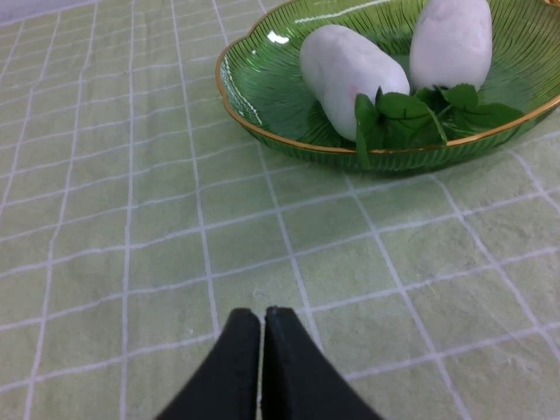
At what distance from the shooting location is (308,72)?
1.230 ft

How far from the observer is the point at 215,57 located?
498 mm

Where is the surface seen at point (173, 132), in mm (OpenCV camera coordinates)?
(-84, -62, 415)

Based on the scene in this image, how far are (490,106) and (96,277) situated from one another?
246mm

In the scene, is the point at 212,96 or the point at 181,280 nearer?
the point at 181,280

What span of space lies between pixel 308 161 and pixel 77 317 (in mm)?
167

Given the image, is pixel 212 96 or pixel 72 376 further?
pixel 212 96

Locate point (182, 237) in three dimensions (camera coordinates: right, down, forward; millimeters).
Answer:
(-60, 17, 322)

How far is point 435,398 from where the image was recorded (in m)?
0.23

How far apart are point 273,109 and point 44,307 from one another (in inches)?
8.37

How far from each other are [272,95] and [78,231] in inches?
6.99

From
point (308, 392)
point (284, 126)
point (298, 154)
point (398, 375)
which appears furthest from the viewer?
point (284, 126)

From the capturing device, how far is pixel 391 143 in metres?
0.29

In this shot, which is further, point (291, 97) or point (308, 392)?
point (291, 97)

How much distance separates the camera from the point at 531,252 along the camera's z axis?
273 millimetres

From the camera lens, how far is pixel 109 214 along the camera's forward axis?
0.35 metres

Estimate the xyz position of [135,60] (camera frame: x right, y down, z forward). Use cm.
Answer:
(-14.4, -14.9, 52.2)

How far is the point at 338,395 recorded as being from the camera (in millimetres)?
80

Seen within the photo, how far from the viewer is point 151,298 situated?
0.29 meters

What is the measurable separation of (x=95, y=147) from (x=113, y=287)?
158 mm

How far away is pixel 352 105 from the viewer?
1.029ft

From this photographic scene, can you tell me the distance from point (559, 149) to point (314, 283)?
0.564 ft

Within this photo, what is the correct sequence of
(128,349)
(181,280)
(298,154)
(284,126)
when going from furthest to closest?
(284,126), (298,154), (181,280), (128,349)
